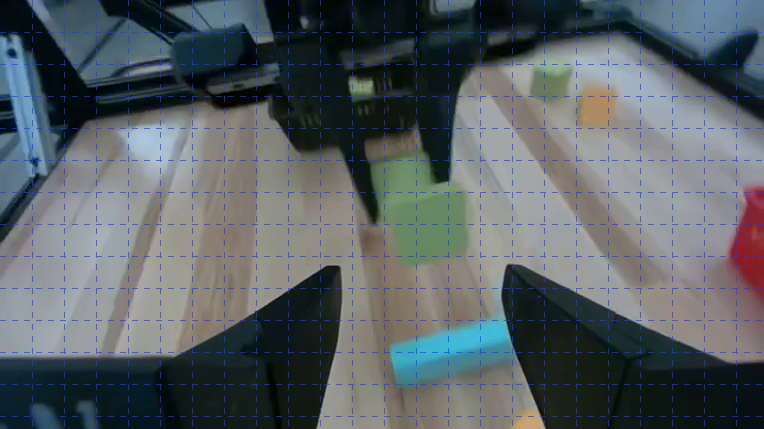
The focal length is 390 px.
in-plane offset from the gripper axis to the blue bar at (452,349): 24 mm to the right, 85 mm down
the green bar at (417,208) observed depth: 150 mm
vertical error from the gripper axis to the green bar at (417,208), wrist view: 6 mm up
